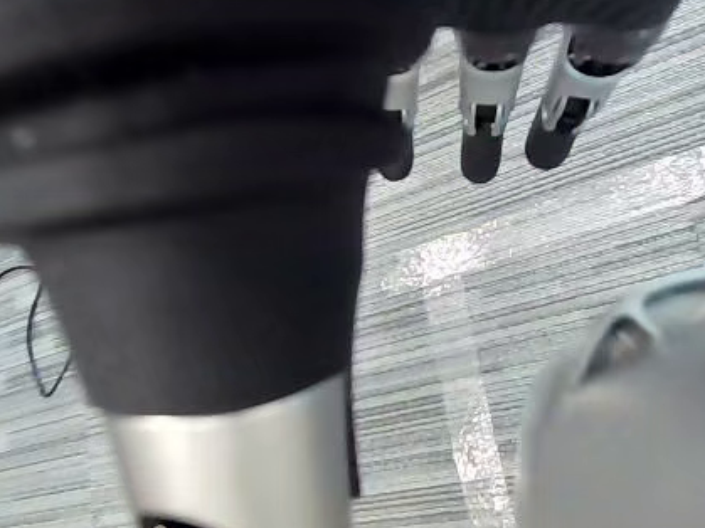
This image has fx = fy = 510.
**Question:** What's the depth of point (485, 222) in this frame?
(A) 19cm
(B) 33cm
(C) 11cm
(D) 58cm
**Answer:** D

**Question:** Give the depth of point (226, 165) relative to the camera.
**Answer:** 5cm

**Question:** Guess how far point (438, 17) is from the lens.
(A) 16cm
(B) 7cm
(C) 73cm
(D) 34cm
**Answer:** B

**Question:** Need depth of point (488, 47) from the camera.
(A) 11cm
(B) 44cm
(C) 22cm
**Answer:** A

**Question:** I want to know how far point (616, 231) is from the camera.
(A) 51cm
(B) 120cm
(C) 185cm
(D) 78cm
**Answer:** A

